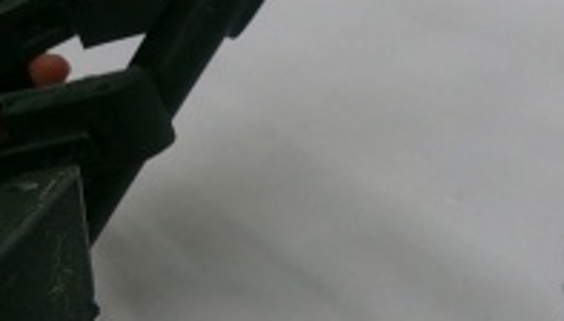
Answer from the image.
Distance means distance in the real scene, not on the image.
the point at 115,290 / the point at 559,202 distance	19.6 cm
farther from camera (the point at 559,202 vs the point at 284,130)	the point at 284,130
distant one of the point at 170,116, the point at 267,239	the point at 267,239
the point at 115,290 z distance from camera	28.6 cm
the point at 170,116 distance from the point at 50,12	8.5 cm
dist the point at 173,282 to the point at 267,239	4.7 cm
